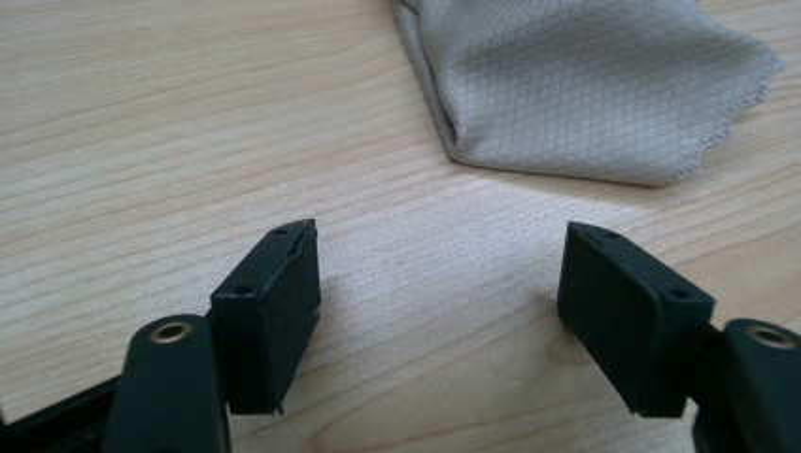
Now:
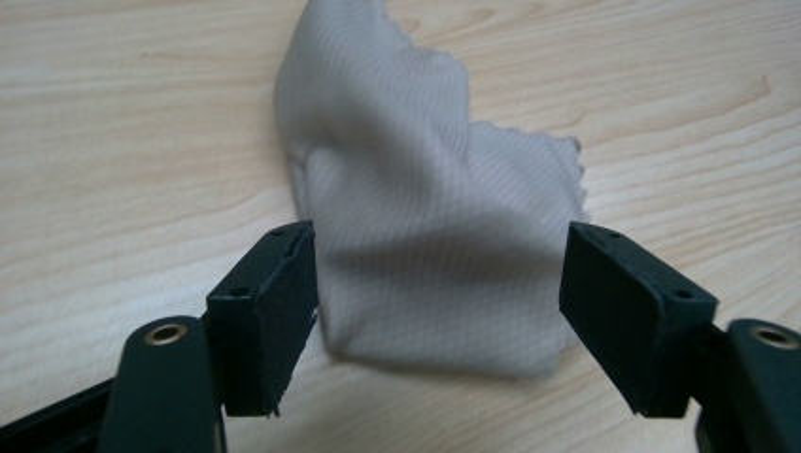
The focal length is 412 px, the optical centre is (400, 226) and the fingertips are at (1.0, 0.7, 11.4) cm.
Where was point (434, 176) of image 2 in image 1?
out of view
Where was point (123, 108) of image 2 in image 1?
out of view
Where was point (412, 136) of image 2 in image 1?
out of view
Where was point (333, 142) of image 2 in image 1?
out of view
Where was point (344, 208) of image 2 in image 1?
[468, 15]
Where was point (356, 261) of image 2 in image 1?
[482, 58]
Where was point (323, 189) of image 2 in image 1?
[440, 14]
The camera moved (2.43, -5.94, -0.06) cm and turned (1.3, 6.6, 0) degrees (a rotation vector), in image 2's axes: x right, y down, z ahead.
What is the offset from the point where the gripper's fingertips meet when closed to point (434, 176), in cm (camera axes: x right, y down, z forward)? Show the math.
In image 1: out of view, so can't triangulate
Estimated depth ≈ 12.5 cm
Right of the camera = (x − centre x) × depth / focal length = (434 − 400) × 12.5 / 412 = 1.0 cm
Down from the camera = (y − centre y) × depth / focal length = (176 − 226) × 12.5 / 412 = -1.5 cm
From the fingertips = (right, down, depth) − fingertips = (1.0, -1.5, 12.5) − (1.0, 0.7, 11.4) = (0.0, -2.2, 1.1) cm
If I closed now, would that point be between the fingertips? no
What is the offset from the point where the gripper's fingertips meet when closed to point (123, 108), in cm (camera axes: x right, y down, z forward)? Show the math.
In image 1: out of view, so can't triangulate
Estimated depth ≈ 17.4 cm
Right of the camera ≈ -11.9 cm
Down from the camera ≈ -5.1 cm
From the fingertips = (right, down, depth) − fingertips = (-11.9, -5.1, 17.4) − (1.0, 0.7, 11.4) = (-12.9, -5.8, 6.0) cm
If I closed now, would that point be between the fingertips? no
